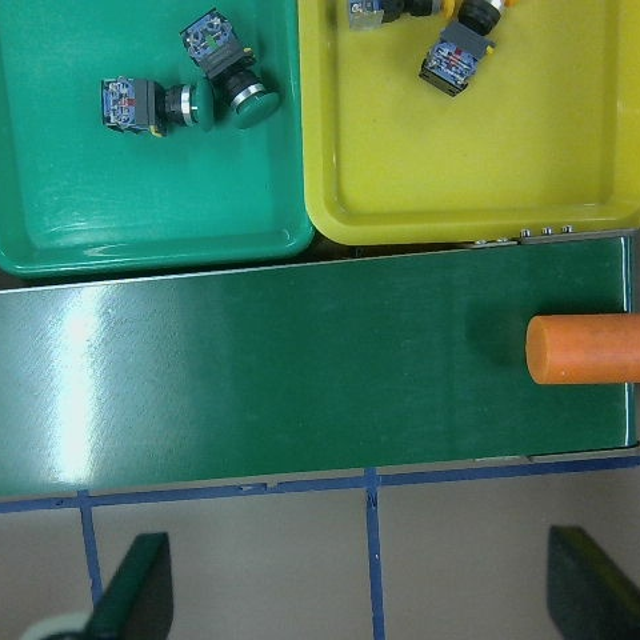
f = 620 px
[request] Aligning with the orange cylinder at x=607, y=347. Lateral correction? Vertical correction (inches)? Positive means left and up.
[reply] [-7.0, +0.5]
